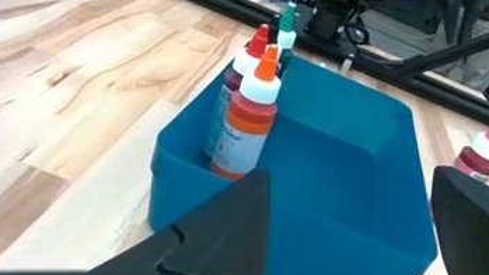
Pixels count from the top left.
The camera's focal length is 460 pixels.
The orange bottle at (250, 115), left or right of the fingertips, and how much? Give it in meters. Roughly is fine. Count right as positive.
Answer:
-0.06
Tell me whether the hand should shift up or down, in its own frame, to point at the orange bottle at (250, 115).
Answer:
down
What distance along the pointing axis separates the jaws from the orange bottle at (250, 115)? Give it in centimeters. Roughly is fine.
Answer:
21
